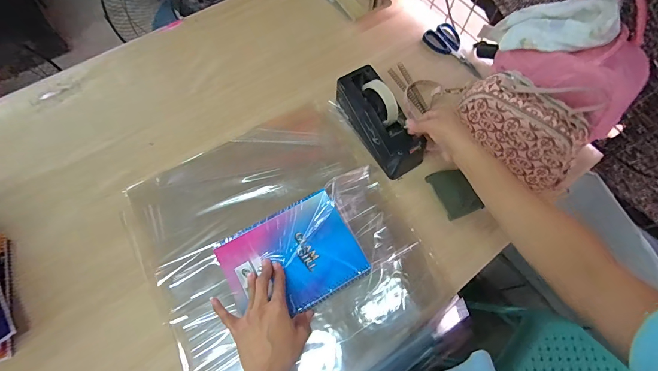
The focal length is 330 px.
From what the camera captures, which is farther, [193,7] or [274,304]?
[193,7]

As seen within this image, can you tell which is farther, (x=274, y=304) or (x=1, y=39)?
(x=1, y=39)

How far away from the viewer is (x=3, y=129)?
690mm

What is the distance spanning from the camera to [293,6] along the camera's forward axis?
821mm

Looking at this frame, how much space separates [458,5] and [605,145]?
47.3 centimetres

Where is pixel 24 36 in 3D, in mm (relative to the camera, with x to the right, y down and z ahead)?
(-1651, -811, 1870)

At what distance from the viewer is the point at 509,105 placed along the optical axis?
0.529 m

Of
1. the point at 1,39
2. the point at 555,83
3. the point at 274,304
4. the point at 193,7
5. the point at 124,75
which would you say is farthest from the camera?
the point at 1,39

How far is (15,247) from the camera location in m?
0.604

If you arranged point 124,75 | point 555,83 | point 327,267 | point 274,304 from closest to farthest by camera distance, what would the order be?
1. point 274,304
2. point 327,267
3. point 555,83
4. point 124,75

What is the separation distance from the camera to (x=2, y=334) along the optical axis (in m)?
0.533

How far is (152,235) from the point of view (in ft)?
1.985

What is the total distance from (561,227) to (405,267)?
29.8 centimetres

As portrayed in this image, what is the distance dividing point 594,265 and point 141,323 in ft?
2.119

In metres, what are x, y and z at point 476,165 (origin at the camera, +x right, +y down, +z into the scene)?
(0.204, -0.028, 0.449)

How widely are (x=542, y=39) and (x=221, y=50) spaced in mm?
658

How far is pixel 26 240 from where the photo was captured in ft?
1.968

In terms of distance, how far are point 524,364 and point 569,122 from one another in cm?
60.5

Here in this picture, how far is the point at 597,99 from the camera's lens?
0.538 metres

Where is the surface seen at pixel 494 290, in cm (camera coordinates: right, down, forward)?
(68.1, 43.1, 135.1)

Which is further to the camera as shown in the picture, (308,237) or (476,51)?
(476,51)

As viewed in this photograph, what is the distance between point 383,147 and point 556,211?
0.303 m

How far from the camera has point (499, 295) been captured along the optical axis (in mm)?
1343
